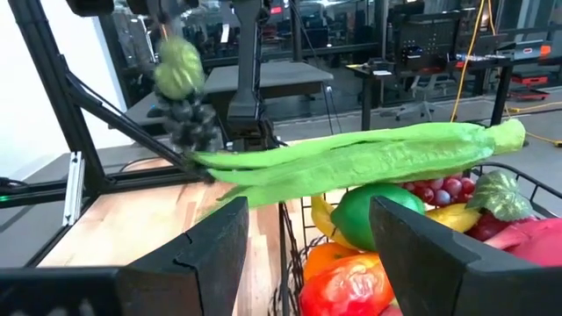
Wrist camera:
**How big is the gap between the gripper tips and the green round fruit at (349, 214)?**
approximately 16.6 centimetres

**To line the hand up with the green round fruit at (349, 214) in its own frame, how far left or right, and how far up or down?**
right 4.8 centimetres, down 8.7 centimetres

